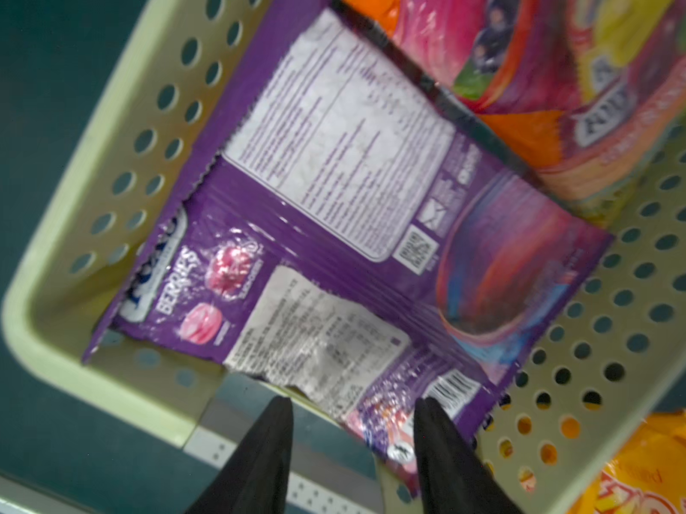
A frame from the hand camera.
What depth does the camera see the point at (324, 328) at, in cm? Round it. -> About 11 cm
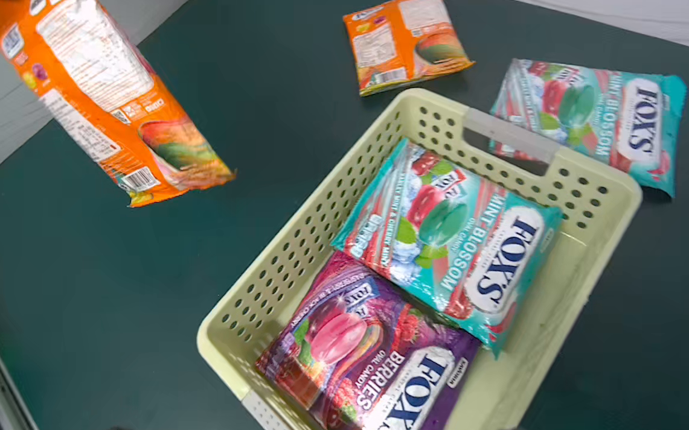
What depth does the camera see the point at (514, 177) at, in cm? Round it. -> About 39 cm
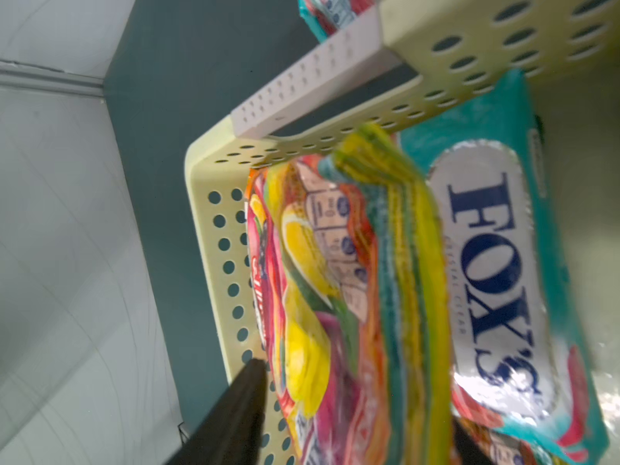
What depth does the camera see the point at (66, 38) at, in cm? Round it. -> About 46 cm
